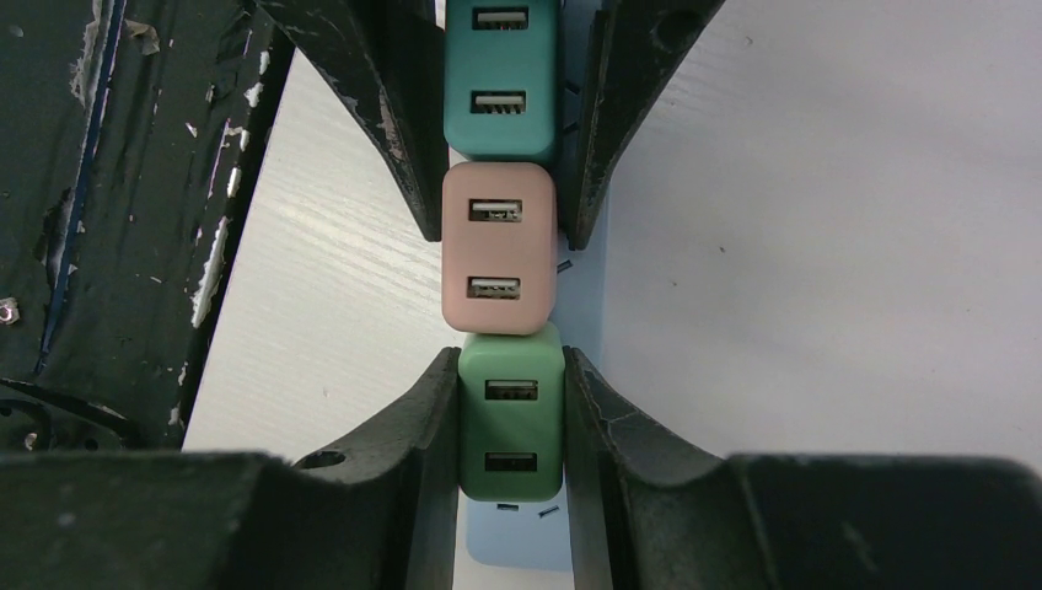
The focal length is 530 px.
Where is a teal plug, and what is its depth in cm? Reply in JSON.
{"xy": [500, 31], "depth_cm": 11.6}
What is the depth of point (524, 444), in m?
0.127
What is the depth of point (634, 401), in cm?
20.1
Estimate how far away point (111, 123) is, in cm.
20.5
